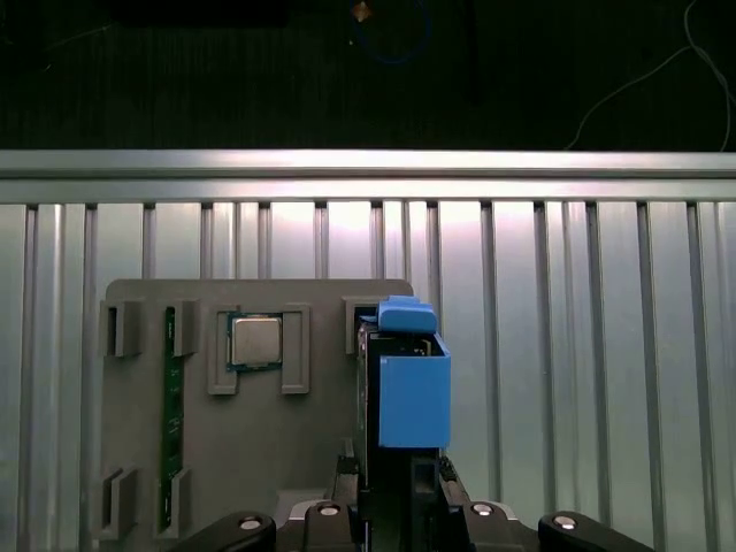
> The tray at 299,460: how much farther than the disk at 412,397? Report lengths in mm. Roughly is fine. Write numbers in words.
One hundred seventy-seven millimetres.
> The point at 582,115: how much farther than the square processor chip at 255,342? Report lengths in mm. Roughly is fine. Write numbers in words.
Eight hundred ninety-six millimetres.
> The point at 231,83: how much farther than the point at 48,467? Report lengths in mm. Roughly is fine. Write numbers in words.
Eight hundred forty-one millimetres.
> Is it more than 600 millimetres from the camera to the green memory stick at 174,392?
Nope.
